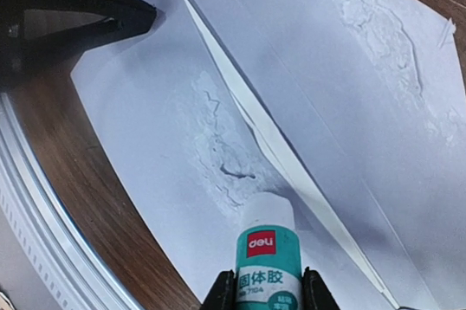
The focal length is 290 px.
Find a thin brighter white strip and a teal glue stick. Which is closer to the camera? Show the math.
Thin brighter white strip: pixel (269, 138), depth ≈ 12.2 cm
Teal glue stick: pixel (269, 306), depth ≈ 6.9 cm
Comparison: 6.9 < 12.2
Answer: teal glue stick
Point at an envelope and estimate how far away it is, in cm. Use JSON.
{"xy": [288, 74], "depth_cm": 11.6}
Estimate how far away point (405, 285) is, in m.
0.108
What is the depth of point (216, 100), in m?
0.128
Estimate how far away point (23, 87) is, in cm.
19.3
